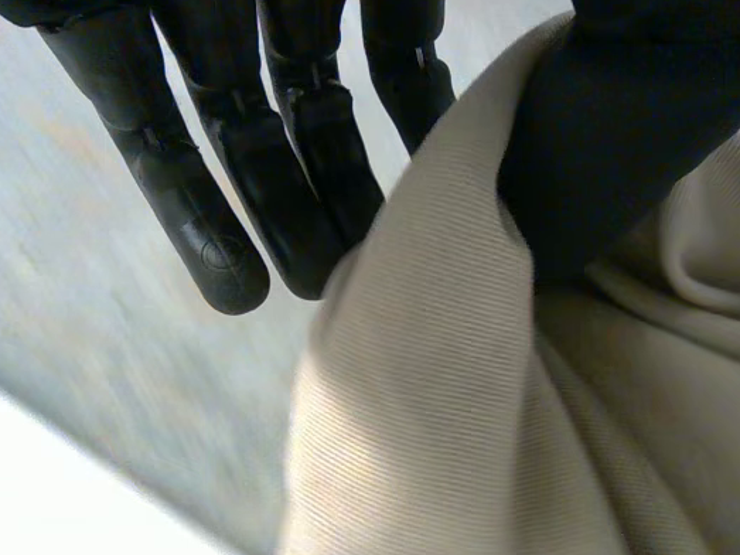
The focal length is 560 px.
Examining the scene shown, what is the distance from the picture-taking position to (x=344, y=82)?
52.2 cm

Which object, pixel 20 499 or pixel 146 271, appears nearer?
pixel 20 499

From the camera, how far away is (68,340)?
0.500m

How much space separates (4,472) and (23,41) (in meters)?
0.384

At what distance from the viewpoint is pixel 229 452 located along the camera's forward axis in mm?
491

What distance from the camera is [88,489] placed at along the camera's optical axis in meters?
0.450

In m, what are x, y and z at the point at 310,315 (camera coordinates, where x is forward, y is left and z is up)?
(0.503, 0.053, -0.034)

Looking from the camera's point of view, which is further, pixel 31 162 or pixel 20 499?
pixel 31 162

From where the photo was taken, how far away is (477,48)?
1.728 ft

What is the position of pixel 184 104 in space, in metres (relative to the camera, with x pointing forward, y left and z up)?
(0.521, 0.170, 0.159)

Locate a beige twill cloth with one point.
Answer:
(494,456)

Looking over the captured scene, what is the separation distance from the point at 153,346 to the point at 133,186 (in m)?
0.147

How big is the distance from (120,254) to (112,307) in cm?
4.9

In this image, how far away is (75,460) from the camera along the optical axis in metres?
0.471

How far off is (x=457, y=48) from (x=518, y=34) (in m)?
0.060

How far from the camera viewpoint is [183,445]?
0.491 m

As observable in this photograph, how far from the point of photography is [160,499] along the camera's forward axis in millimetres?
484

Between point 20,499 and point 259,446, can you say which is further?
point 259,446
